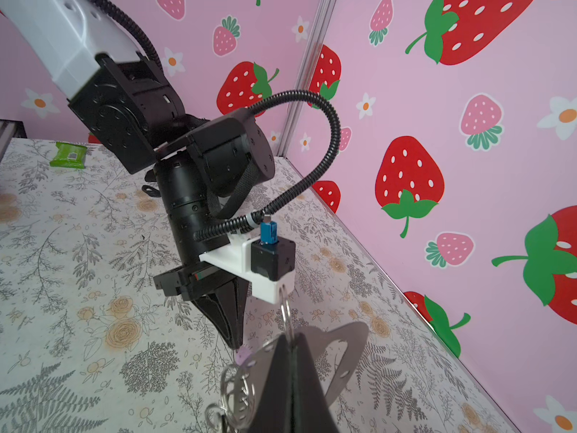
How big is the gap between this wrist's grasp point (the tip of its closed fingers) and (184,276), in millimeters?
158

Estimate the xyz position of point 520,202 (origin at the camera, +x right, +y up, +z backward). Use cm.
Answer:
(40.1, 2.2, -41.0)

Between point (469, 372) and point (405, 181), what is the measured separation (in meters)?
0.386

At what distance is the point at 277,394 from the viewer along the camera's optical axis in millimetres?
66

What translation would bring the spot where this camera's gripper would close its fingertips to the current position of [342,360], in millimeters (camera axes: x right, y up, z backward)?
(87, -170, -302)

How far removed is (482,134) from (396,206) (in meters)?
0.217

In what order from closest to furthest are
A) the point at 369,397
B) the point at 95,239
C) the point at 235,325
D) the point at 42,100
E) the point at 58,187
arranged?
the point at 235,325 → the point at 369,397 → the point at 95,239 → the point at 58,187 → the point at 42,100

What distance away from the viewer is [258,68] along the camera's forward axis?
2.457ft

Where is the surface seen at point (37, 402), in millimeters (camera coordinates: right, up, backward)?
(-261, -181, -260)

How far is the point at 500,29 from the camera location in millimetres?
414

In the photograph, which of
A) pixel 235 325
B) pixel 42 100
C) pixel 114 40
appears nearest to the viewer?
pixel 114 40

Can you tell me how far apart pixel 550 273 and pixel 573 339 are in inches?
3.70

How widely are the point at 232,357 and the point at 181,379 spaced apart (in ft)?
0.220

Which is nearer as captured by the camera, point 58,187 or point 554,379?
point 554,379

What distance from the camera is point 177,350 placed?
336 mm

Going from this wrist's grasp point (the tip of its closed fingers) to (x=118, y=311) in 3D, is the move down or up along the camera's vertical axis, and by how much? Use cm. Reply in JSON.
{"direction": "down", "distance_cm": 7.7}

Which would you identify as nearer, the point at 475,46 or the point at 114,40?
the point at 114,40

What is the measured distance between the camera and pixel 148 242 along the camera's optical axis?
17.68 inches

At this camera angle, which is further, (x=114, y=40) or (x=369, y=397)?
(x=369, y=397)

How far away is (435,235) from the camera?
52.7 centimetres

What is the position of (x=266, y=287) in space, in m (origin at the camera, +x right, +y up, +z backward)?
(-0.018, -0.056, -0.205)

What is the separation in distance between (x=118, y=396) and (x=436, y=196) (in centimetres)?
61.5

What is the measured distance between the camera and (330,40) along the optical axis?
73.7 cm

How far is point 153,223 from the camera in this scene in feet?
1.592

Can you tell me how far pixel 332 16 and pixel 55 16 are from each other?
2.499 feet

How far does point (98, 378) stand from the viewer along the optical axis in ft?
0.948

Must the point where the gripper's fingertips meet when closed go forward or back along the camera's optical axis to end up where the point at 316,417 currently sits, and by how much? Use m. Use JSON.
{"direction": "back", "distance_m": 0.036}
